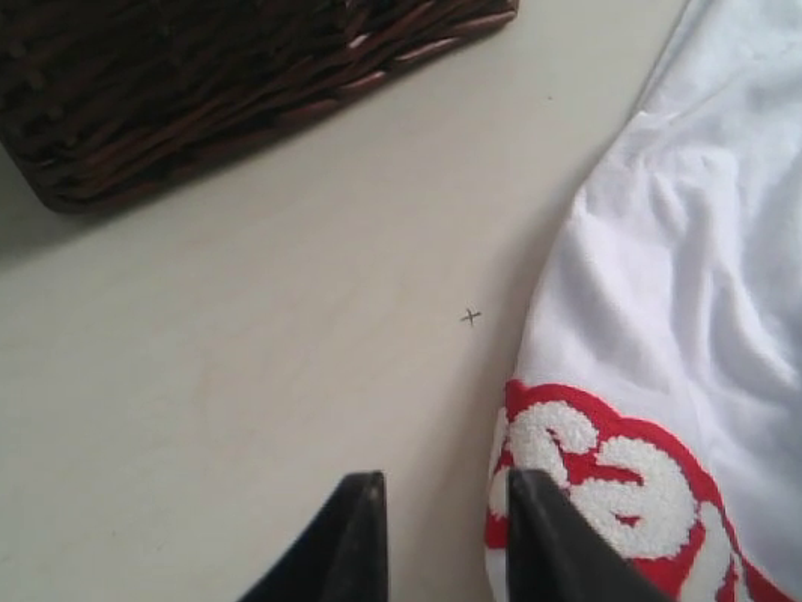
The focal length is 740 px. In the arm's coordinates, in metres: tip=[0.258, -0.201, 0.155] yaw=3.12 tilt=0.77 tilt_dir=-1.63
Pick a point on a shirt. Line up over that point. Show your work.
Shirt: at (742, 271)
Where the gripper would land: (426, 594)
Error right in the image ≈ 0.127 m
Error up in the image ≈ 0.123 m
Image right, in the arm's axes = (cos(yaw), sin(yaw)) = (cos(3.12), sin(3.12)) = (-1.000, 0.022)
Image up, in the arm's axes = (-sin(yaw), cos(yaw)) = (-0.022, -1.000)
Move = error right × image right + error up × image up = 0.127 × (-1.000, 0.022) + 0.123 × (-0.022, -1.000) = (-0.130, -0.120) m
Target = tip + move = (0.258, -0.201) + (-0.130, -0.120) = (0.128, -0.321) m
Distance to move = √((-0.130)² + (-0.120)²) = 0.177 m
Already lined up (within 0.02 m)? 0.177 ≥ 0.02, so no
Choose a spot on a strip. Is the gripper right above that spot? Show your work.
Strip: at (622, 482)
Where the gripper would land: (426, 594)
Error right in the image ≈ 0.059 m
Error up in the image ≈ 0.029 m
Image right, in the arm's axes = (cos(yaw), sin(yaw)) = (cos(3.12), sin(3.12)) = (-1.000, 0.022)
Image up, in the arm's axes = (-sin(yaw), cos(yaw)) = (-0.022, -1.000)
Move = error right × image right + error up × image up = 0.059 × (-1.000, 0.022) + 0.029 × (-0.022, -1.000) = (-0.060, -0.028) m
Target = tip + move = (0.258, -0.201) + (-0.060, -0.028) = (0.198, -0.229) m
Distance to move = √((-0.060)² + (-0.028)²) = 0.066 m
Lined up (within 0.02 m)? 0.066 ≥ 0.02, so no
